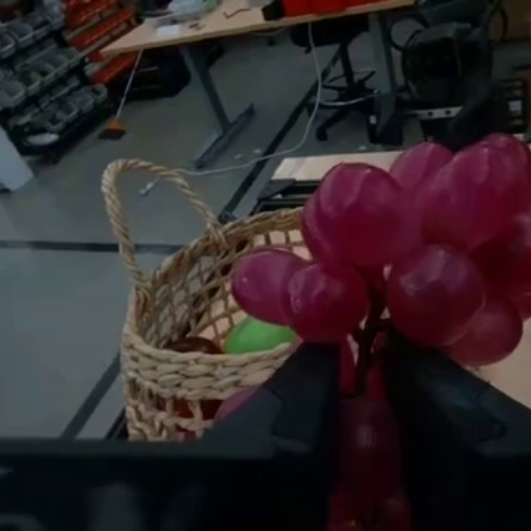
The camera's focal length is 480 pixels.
Suppose a camera move to centre the red round fruit at [432, 285] is too large. Which side of centre will the red round fruit at [432, 285] end up on, right or left? Return JSON.
Answer:
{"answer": "left"}
Would the test x > width / 2 evaluate to true for the basket at [177, 382]? Return JSON.
Answer:
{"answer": "no"}
